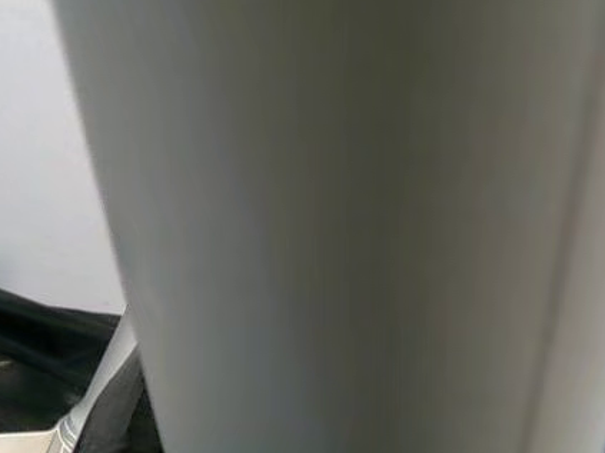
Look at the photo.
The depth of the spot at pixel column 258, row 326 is 5 cm.
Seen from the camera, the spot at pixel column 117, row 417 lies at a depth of 7 cm.
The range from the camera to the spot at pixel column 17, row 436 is 40 cm.
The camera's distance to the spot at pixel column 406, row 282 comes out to 5 cm.
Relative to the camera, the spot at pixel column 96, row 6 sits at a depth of 5 cm.
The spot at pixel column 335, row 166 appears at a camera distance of 4 cm.
